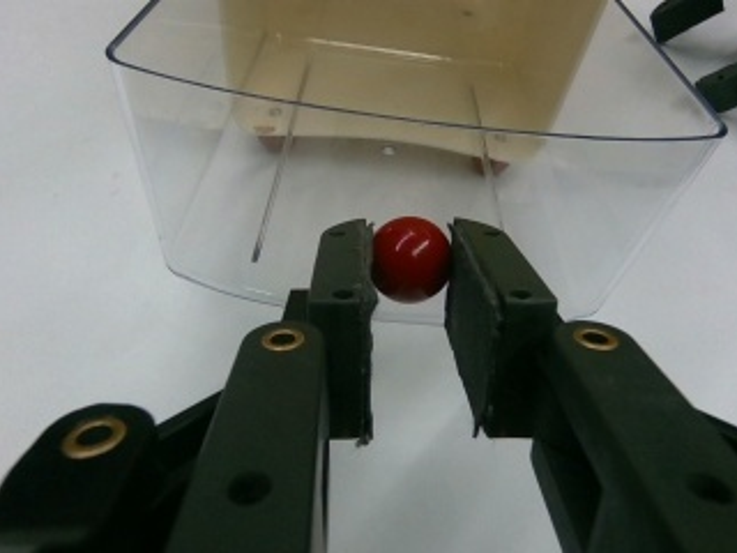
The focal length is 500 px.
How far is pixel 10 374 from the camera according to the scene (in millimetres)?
142

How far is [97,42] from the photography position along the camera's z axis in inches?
10.21

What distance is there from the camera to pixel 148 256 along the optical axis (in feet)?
0.571

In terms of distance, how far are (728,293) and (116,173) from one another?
248mm

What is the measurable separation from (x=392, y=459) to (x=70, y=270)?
0.122 metres

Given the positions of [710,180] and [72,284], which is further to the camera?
[710,180]

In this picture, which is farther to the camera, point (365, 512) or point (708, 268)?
point (708, 268)

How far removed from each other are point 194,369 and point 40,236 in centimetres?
8.0

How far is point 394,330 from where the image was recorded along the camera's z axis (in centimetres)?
16.6

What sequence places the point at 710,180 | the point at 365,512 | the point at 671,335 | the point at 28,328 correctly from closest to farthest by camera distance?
the point at 365,512 < the point at 28,328 < the point at 671,335 < the point at 710,180

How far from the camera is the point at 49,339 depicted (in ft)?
0.493

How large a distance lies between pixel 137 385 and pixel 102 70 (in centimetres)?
17.8

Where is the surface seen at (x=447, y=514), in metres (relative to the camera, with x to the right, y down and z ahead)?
(0.021, 0.063, 0.131)

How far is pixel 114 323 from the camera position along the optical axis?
0.512 feet

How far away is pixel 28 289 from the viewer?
0.527ft

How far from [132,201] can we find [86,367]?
0.233 feet

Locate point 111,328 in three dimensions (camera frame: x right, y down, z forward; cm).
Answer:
(-8.0, 1.6, 15.5)

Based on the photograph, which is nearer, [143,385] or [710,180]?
[143,385]

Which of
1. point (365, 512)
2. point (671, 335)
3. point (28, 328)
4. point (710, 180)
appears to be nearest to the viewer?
point (365, 512)

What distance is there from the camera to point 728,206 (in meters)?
0.231

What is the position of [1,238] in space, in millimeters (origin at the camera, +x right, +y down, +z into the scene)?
(-127, -13, 172)

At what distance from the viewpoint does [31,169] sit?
0.639 ft

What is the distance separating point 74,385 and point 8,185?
96 millimetres
